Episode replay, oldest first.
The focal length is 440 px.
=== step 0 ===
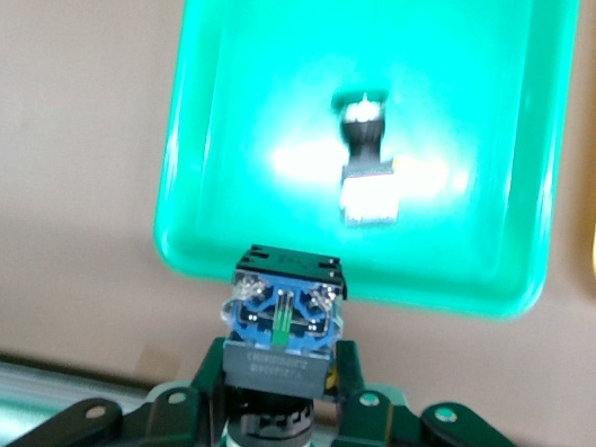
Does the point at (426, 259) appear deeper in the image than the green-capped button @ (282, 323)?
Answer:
yep
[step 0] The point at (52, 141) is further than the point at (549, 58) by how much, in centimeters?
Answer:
About 5.2 centimeters.
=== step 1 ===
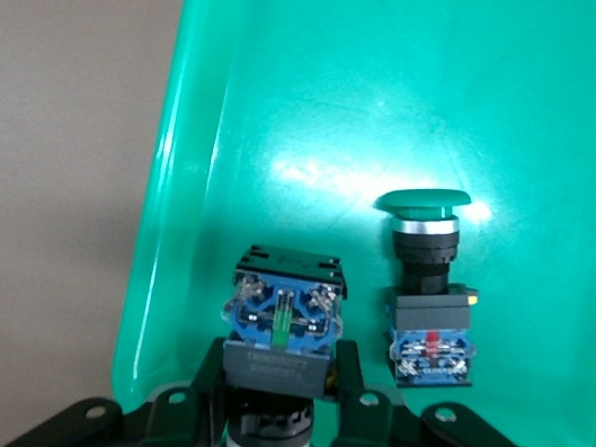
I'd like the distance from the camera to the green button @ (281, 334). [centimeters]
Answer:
Roughly 13.9 centimeters.
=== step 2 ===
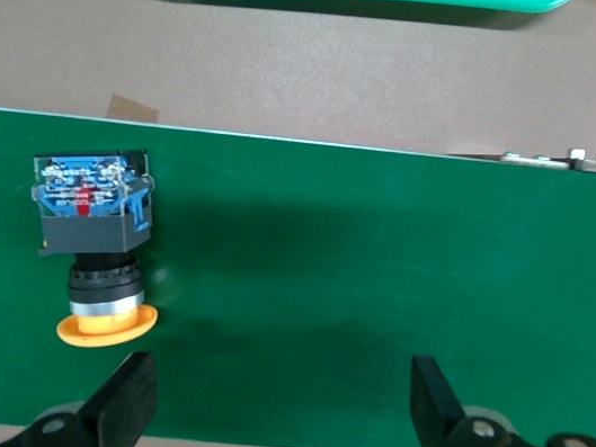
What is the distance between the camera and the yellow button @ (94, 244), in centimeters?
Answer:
I'd say 17.6 centimeters.
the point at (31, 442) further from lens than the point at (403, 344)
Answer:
nope
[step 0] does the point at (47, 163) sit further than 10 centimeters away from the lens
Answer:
yep
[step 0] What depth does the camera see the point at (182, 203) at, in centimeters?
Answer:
Depth: 29.9 centimeters.
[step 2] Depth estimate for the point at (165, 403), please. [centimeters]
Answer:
Depth: 21.1 centimeters.
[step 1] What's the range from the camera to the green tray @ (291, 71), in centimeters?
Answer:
The camera is 21.6 centimeters from the green tray @ (291, 71).
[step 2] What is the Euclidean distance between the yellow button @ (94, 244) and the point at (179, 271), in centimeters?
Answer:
Estimated: 3.9 centimeters.
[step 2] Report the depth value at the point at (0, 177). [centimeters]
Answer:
Roughly 19.5 centimeters.
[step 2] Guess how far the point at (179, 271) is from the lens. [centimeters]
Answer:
Estimated at 20.1 centimeters.
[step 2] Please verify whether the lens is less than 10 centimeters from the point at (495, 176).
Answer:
nope
